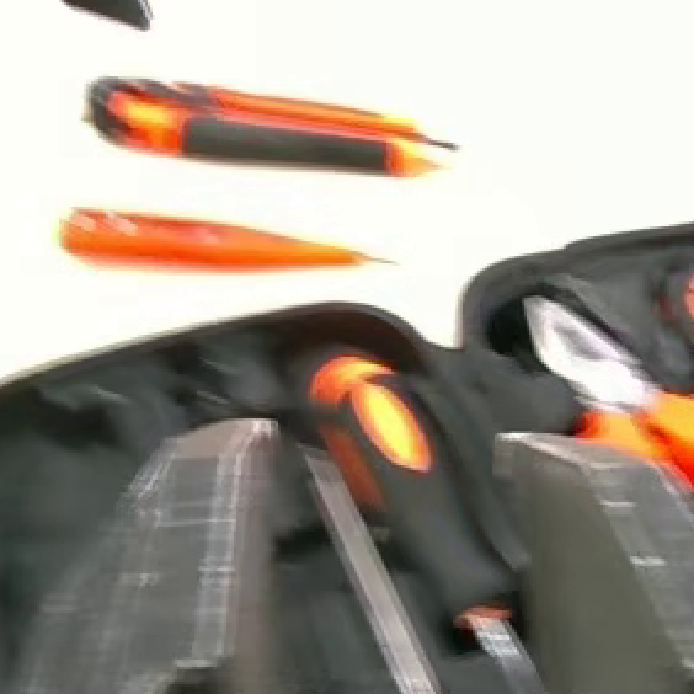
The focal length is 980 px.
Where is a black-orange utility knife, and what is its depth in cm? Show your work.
Position in the image: (252, 121)
Endpoints: (86, 109), (453, 149)
Size in the image = sqrt((453 - 86)^2 + (149 - 109)^2) = 369 px
True size ≈ 14.4 cm
Distance from the camera = focal length * true size / size in the image = 980 * 14.4 / 369 = 38.2 cm
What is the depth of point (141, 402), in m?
0.26
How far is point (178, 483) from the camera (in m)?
0.08
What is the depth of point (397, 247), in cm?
34.5
